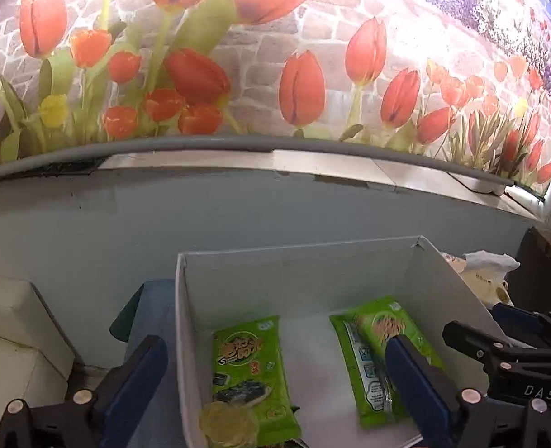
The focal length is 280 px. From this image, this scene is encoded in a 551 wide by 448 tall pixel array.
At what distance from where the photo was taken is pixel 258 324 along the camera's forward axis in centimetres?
27.8

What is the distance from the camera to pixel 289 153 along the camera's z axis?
1.519ft

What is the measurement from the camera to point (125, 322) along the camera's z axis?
439 millimetres

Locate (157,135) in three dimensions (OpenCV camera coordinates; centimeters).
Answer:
(-14.8, -11.5, 31.9)

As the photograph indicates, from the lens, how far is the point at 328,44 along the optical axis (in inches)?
11.36

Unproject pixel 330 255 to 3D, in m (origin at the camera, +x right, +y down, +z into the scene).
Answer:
(0.058, 0.032, 0.286)

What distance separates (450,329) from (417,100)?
33.2 cm

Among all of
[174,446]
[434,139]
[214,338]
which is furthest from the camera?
[434,139]

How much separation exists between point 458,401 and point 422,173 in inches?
21.62

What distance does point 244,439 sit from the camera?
0.164 meters

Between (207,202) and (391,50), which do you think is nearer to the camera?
(391,50)

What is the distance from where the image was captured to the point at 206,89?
0.991ft

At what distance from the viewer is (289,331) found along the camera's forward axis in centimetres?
31.4

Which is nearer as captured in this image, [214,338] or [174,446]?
[174,446]

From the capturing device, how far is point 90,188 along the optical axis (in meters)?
0.376

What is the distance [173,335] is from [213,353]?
0.206ft

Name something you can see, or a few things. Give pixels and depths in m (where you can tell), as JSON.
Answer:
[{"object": "yellow jelly cup", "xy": [229, 427]}, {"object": "white box", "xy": [193, 353]}, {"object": "green seaweed pack", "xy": [252, 371], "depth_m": 0.234}, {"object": "long green pack", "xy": [374, 362], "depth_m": 0.268}]

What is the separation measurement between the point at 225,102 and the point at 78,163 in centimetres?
24.6
